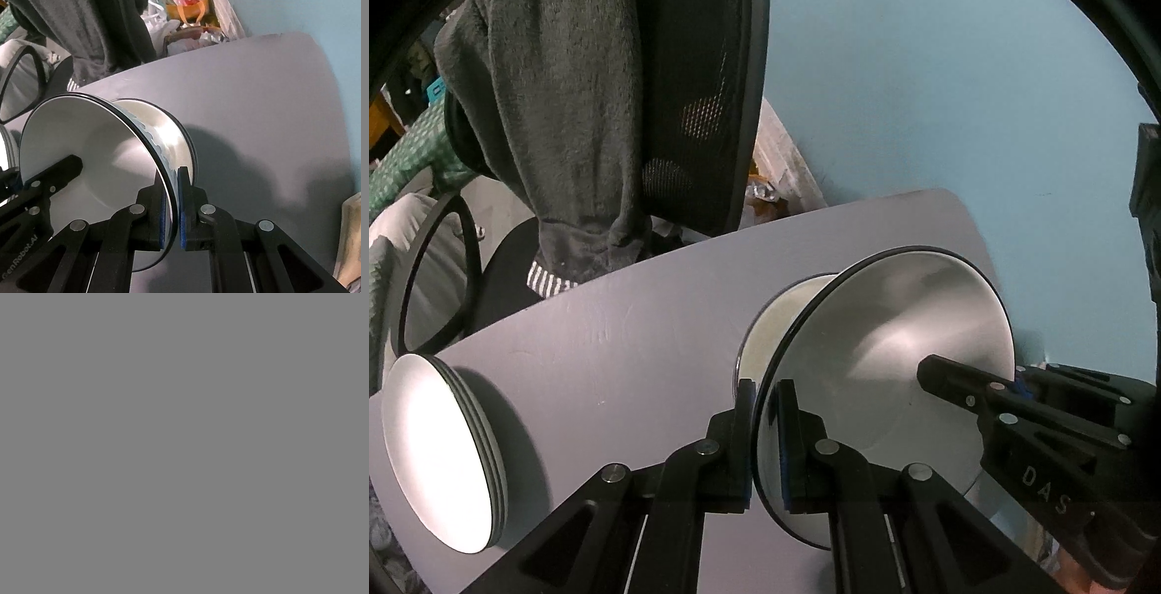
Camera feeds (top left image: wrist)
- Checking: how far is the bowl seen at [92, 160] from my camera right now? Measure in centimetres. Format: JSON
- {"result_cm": 13.8}
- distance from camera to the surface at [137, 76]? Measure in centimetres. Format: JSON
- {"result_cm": 22.1}
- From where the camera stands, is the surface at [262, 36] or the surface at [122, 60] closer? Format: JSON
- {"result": "surface at [262, 36]"}
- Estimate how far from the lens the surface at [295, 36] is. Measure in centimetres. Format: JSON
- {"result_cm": 18.2}
